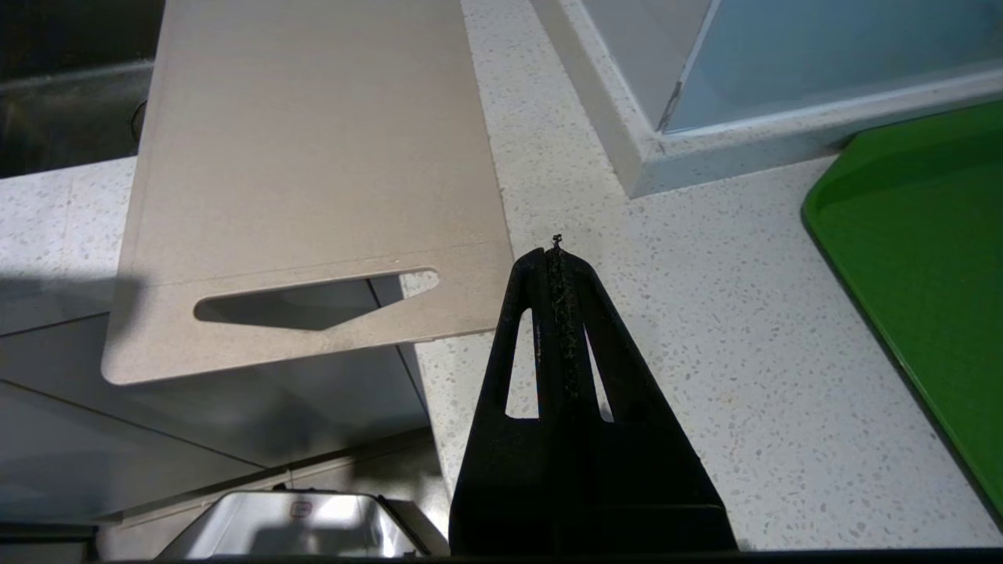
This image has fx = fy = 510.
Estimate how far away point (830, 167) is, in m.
0.36
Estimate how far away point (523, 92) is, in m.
0.40
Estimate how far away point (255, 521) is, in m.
0.90
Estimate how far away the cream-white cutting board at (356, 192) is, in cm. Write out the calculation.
Actual size ≈ 24.5 cm
Opposite edges: (132, 192), (499, 192)
Size in the image = 499 − 132 = 367 px
Depth = focal length × actual size ÷ size in the image = 510 × 24.5 ÷ 367 = 34.0 cm
